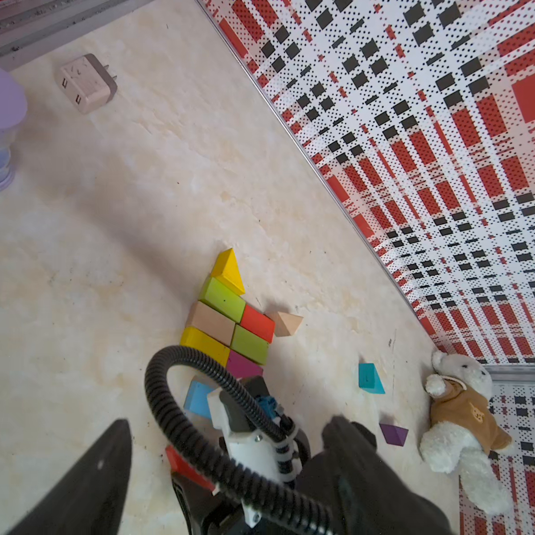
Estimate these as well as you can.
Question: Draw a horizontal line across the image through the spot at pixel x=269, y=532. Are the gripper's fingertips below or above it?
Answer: above

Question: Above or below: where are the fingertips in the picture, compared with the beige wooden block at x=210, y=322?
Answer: below

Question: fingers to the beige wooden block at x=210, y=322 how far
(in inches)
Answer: 10.2 inches

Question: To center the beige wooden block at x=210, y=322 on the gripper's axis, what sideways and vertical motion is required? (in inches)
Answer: 0.8 inches to the left, 5.1 inches down

